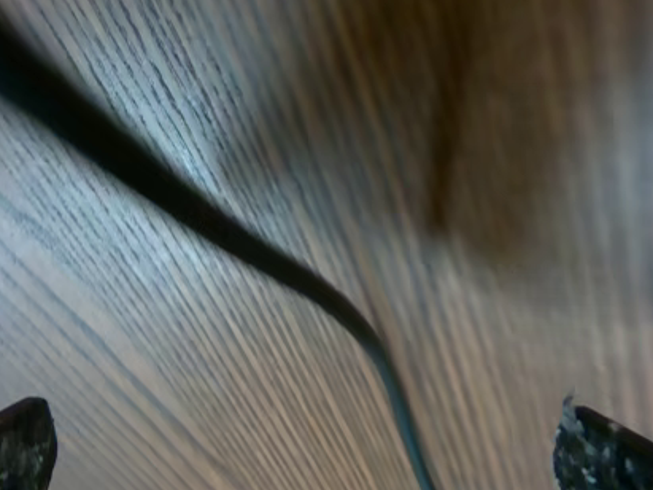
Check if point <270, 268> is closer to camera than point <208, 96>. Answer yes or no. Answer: No.
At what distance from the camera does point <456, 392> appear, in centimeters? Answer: 14 cm.
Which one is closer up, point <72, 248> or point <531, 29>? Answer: Point <531, 29>.
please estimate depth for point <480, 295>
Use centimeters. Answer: 12 cm.
